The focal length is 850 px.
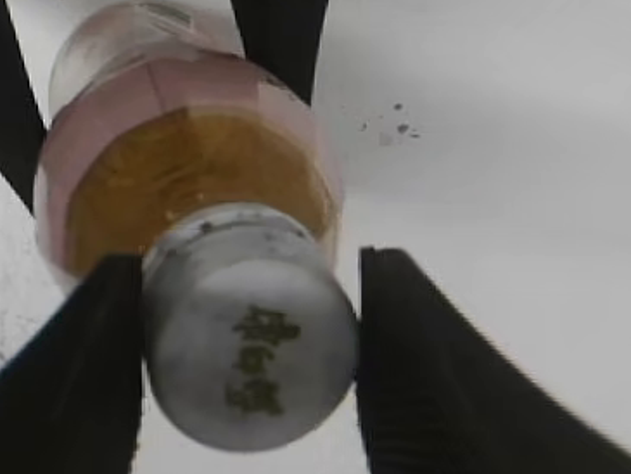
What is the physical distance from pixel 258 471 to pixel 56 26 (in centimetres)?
21.1

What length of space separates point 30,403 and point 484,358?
46 millimetres

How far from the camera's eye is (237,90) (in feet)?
0.524

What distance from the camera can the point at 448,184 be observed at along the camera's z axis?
1.195 feet

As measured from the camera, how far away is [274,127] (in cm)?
15.8

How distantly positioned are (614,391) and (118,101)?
33.5cm

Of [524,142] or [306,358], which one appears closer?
[306,358]

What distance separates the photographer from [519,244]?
383 millimetres

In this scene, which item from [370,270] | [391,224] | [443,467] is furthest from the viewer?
[391,224]

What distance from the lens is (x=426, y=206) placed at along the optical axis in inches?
14.38

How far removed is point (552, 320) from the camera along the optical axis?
401 mm

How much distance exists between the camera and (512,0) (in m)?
0.343

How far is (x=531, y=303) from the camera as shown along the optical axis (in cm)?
39.5

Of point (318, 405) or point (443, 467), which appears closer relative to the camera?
point (443, 467)

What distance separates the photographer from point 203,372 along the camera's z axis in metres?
0.117

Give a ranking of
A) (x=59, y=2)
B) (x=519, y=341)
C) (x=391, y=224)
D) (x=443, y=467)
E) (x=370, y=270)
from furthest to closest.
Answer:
(x=519, y=341), (x=391, y=224), (x=59, y=2), (x=370, y=270), (x=443, y=467)

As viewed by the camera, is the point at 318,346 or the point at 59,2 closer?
the point at 318,346

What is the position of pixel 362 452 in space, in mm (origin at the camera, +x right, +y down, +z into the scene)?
(20, 96, 398)

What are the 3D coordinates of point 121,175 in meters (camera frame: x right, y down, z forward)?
(-0.034, -0.011, 0.147)

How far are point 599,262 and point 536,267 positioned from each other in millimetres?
30

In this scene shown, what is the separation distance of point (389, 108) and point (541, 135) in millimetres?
70

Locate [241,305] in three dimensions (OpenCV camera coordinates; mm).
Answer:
(-10, 9, 115)
